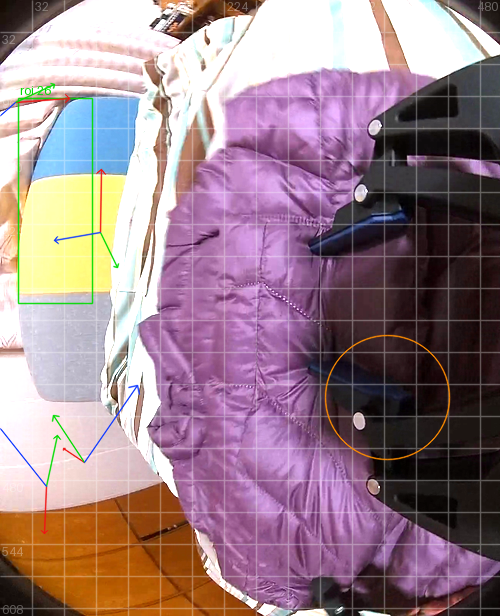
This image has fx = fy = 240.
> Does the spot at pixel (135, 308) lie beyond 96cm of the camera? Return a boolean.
False
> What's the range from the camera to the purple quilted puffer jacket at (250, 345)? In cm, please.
12.3cm.
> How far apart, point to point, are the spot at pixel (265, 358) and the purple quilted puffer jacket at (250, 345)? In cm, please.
1.0cm.
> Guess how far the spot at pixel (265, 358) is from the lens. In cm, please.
12.0cm.
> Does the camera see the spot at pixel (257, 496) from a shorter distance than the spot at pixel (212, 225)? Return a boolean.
True
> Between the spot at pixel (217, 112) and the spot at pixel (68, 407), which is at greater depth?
The spot at pixel (68, 407).
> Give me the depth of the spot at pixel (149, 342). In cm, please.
23.8cm.
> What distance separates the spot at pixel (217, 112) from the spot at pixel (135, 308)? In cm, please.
49.1cm.
